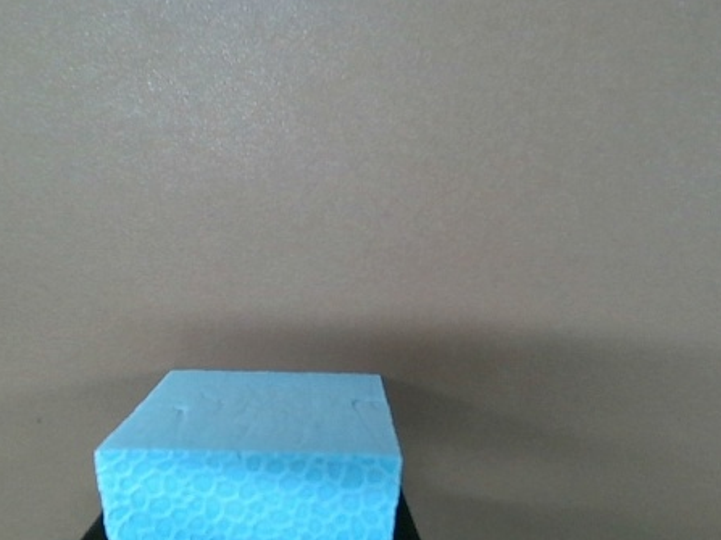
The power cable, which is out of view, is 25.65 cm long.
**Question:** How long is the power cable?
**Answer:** The power cable is 25.65 cm long.

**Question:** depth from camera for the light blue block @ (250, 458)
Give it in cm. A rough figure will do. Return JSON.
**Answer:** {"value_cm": 12}

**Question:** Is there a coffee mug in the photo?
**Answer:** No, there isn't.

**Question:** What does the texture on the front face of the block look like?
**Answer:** It has a pattern of rounded, cell-like shapes, like foam.

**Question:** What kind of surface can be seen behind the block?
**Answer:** The block is in front of a plain brownish surface.

